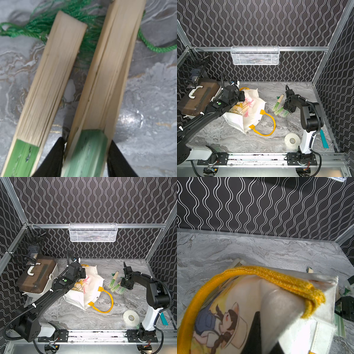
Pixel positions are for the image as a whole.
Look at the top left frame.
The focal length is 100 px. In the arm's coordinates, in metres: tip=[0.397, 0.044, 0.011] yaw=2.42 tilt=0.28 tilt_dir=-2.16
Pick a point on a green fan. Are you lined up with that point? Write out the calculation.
Green fan: pixel (104, 76)
Where the gripper would land: (86, 143)
Offset right in the image ≈ 0.012 m
Offset up in the image ≈ 0.062 m
Image right, in the arm's axes = (cos(yaw), sin(yaw)) = (cos(2.42), sin(2.42)) = (-0.751, 0.661)
Image up, in the arm's axes = (-sin(yaw), cos(yaw)) = (-0.661, -0.751)
Move = offset right × image right + offset up × image up = 0.012 × (-0.751, 0.661) + 0.062 × (-0.661, -0.751) = (-0.050, -0.039) m
New position = tip + move = (0.397, 0.044) + (-0.050, -0.039) = (0.347, 0.005) m
Distance to move = √((-0.050)² + (-0.039)²) = 0.063 m
Lined up (within 0.02 m)? 0.063 ≥ 0.02, so no
